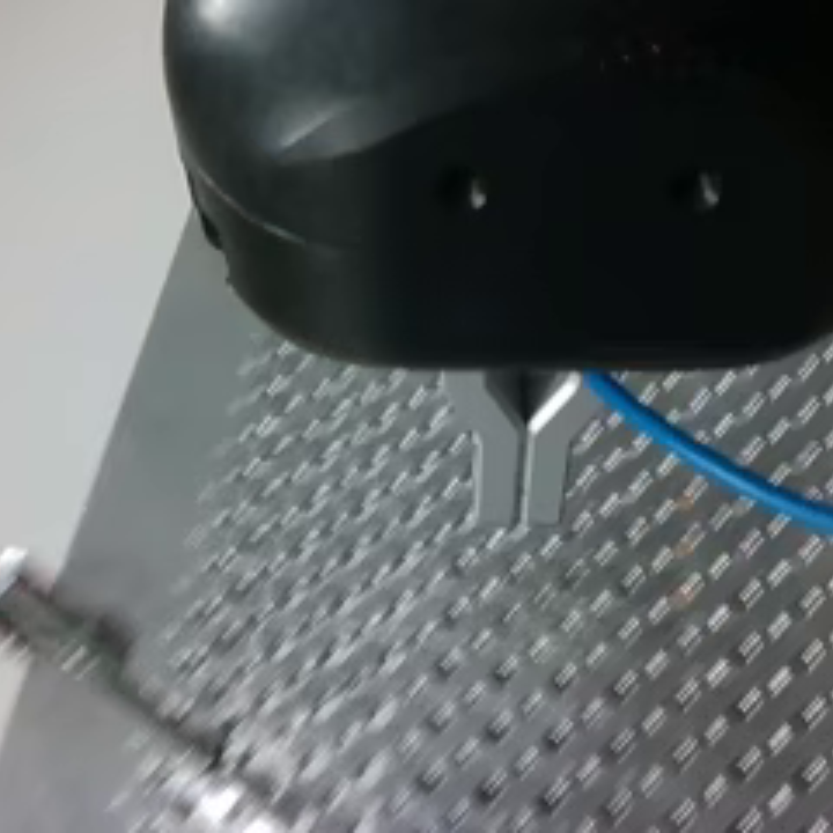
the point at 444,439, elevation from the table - 0 millimetres
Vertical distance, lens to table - 353 millimetres
